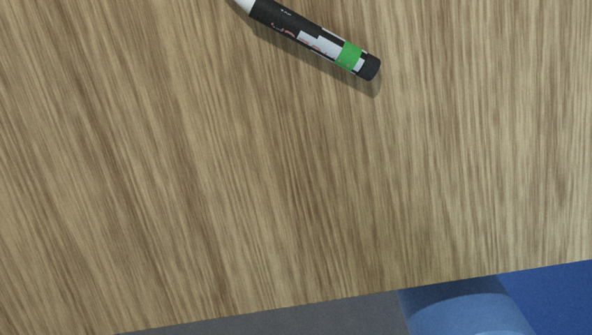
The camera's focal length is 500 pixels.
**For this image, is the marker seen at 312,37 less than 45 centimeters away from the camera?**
yes

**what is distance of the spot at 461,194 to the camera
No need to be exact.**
32 centimeters

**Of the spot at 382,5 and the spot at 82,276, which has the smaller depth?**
the spot at 382,5

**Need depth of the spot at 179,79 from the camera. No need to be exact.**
29 centimeters

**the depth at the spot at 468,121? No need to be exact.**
30 centimeters

